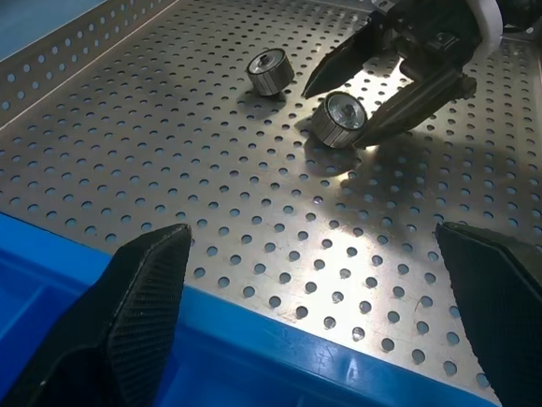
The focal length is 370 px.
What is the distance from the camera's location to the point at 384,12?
255mm

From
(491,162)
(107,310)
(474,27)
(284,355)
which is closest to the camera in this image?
(107,310)

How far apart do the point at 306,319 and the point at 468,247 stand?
0.383 feet

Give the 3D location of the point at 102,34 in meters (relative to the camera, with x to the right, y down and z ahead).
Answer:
(-0.164, -0.165, 0.354)

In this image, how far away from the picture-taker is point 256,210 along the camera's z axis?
9.12 inches

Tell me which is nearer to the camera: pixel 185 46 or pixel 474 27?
pixel 474 27

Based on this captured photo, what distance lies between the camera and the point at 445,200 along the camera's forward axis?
0.237 metres

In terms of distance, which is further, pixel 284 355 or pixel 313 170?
pixel 313 170

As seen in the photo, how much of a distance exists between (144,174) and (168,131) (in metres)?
0.047

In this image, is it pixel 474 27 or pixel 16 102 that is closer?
pixel 474 27

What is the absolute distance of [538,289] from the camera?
0.209 feet

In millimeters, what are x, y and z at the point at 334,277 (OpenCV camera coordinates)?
(35, 41, 202)

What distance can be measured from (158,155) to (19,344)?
155 millimetres

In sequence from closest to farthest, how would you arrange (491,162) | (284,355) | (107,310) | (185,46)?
1. (107,310)
2. (284,355)
3. (491,162)
4. (185,46)

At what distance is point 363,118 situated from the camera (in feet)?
0.866

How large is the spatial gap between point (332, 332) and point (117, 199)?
156 millimetres

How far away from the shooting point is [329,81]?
0.288 m

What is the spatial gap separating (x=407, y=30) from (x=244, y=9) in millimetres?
245

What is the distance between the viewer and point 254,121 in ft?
0.953

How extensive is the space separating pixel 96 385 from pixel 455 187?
0.799 ft

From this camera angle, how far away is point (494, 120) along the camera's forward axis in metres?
0.293

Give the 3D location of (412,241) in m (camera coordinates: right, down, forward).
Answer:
(0.083, 0.023, 0.215)

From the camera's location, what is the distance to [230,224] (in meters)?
0.224
